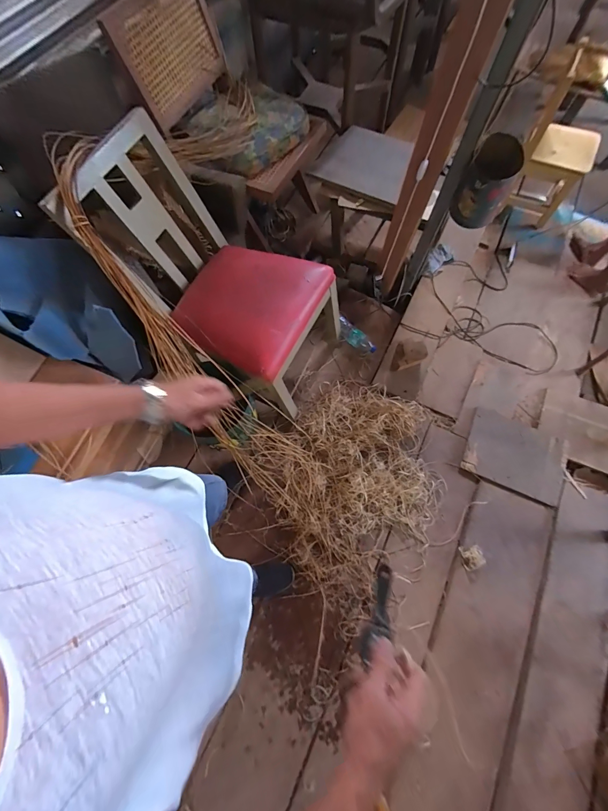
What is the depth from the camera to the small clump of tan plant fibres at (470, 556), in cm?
117.8
